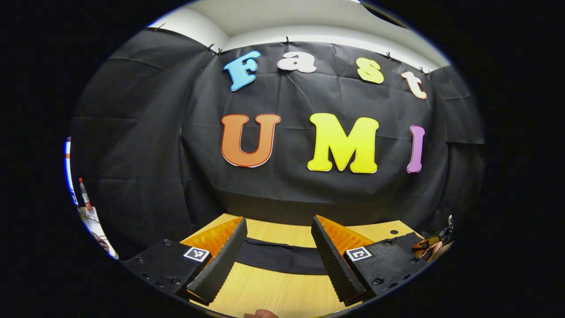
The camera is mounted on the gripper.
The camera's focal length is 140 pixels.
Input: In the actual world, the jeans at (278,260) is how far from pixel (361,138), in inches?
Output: 27.0
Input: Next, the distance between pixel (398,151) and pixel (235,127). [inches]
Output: 35.1
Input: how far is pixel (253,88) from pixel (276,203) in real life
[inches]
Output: 28.8
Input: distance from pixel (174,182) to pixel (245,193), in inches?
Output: 18.3
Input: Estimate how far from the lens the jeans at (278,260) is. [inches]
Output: 14.7
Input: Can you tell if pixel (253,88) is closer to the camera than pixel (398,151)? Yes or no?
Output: no
